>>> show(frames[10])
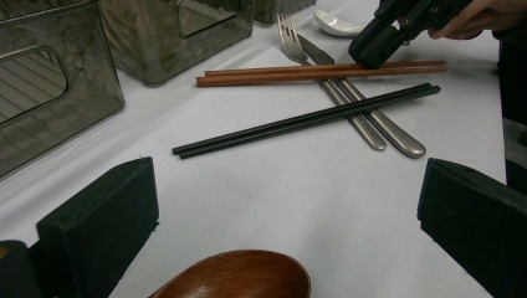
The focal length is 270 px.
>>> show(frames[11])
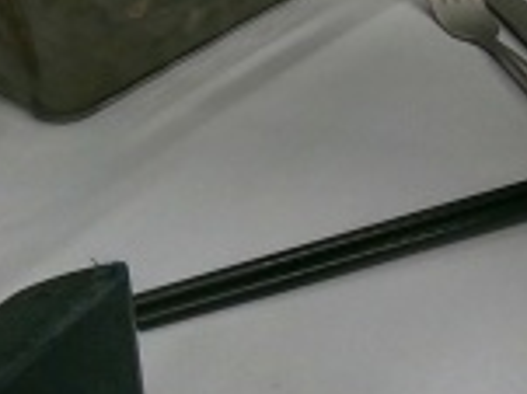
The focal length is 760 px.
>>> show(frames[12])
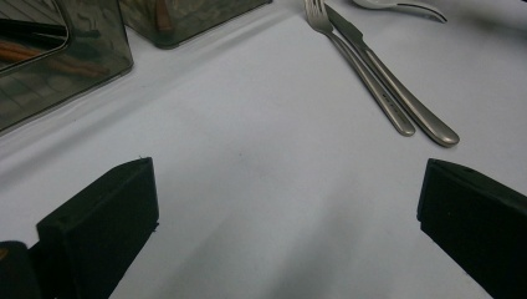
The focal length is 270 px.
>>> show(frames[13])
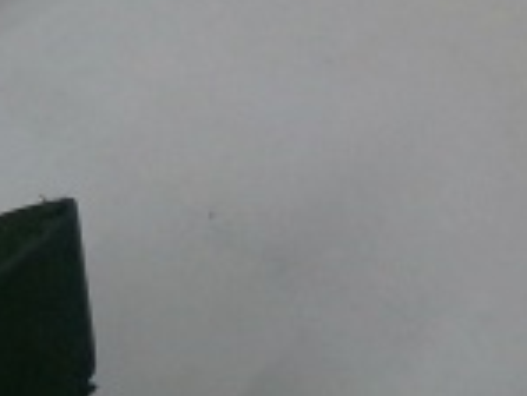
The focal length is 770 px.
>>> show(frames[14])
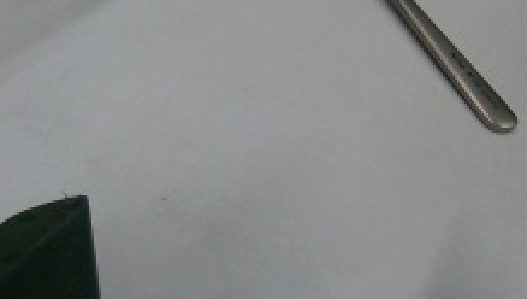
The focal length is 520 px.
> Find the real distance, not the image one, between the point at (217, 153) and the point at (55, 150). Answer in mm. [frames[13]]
Around 32 millimeters.
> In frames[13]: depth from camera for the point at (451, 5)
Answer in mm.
Estimated at 193 millimeters.
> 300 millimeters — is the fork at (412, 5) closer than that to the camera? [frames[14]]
yes
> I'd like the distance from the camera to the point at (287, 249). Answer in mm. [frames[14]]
I'd estimate 138 millimeters.
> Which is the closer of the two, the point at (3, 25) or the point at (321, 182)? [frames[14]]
The point at (321, 182) is closer.
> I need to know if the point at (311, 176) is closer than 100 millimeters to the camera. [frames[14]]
no
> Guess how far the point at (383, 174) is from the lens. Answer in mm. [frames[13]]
It's about 158 millimeters away.
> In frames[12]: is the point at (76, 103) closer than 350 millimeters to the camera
yes
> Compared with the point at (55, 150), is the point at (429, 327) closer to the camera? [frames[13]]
yes
